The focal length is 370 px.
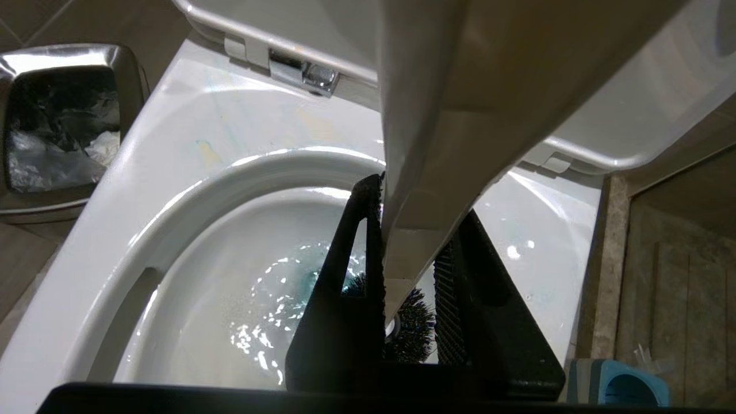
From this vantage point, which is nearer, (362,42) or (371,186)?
(371,186)

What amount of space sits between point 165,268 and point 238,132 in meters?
0.13

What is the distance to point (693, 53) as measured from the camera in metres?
0.22

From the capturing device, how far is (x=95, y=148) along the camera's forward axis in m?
0.53

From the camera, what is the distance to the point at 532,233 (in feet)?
1.02

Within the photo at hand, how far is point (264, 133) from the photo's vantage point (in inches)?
12.27

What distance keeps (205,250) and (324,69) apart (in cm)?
19.8

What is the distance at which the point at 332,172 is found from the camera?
1.103ft

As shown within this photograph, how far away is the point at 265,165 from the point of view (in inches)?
12.28

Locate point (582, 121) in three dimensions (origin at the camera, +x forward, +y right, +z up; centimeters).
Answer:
(27.6, 16.1, 6.4)

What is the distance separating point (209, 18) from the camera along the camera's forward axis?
296 millimetres

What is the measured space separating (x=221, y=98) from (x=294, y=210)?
12.3 cm

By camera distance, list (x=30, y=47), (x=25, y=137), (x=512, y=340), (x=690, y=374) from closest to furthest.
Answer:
(x=512, y=340) < (x=25, y=137) < (x=30, y=47) < (x=690, y=374)

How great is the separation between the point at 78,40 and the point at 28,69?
0.413 ft

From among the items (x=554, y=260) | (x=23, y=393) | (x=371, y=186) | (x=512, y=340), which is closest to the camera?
(x=512, y=340)

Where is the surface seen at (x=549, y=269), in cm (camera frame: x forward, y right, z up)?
(30.1, 14.8, -5.2)

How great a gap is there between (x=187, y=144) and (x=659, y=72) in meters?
0.34

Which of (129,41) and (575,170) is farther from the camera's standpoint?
(129,41)

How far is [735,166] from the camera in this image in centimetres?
61.4

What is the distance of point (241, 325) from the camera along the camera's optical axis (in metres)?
0.39

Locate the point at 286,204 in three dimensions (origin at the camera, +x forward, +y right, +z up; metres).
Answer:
(0.364, -0.081, 0.002)

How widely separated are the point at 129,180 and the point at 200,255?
0.308ft
